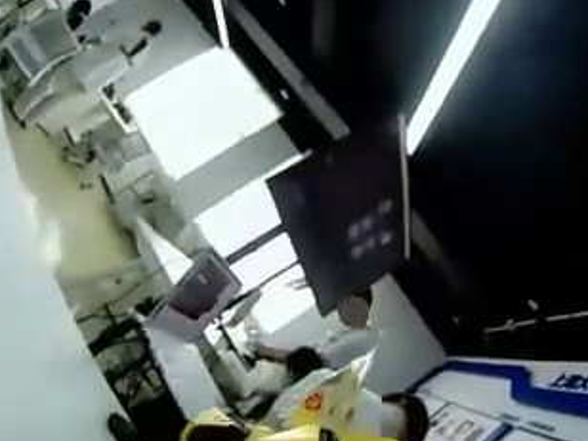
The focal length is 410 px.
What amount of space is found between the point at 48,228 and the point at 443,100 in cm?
291.2

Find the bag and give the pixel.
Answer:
(325,399)

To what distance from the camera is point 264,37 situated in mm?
4518

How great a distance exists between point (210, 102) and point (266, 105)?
778mm

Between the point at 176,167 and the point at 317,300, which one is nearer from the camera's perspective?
the point at 317,300

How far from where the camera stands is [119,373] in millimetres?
2030

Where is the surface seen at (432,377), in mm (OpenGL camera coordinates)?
(1565, -1789, -4182)

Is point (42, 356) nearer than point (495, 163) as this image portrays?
Yes

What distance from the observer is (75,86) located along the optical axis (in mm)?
2986

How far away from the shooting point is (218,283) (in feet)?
3.467

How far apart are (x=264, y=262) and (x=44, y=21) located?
3.624 meters

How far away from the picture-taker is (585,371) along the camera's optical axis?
6.318 feet

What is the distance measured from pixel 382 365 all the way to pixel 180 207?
10.264 feet

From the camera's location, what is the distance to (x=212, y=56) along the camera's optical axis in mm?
5581

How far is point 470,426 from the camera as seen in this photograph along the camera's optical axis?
244.3cm

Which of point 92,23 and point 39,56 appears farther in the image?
point 92,23

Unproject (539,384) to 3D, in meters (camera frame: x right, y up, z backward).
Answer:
(1.685, -1.133, -2.255)

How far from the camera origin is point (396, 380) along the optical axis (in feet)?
14.323
